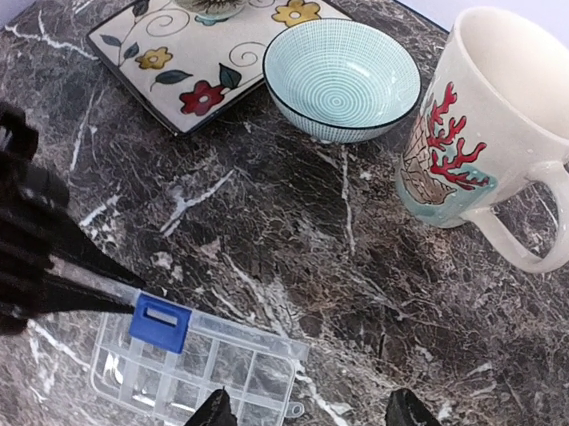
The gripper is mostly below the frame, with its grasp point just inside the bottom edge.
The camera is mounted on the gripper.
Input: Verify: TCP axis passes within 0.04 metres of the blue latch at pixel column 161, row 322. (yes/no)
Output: no
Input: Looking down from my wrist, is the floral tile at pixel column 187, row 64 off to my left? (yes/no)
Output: yes
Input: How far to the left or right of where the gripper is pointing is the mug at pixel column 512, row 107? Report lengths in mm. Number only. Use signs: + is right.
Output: 82
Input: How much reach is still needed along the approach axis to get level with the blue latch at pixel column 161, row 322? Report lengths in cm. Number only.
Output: 3.8
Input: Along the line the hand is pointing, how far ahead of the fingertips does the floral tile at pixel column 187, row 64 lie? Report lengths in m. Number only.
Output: 0.244
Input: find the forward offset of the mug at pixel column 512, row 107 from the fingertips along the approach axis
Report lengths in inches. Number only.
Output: 2.6
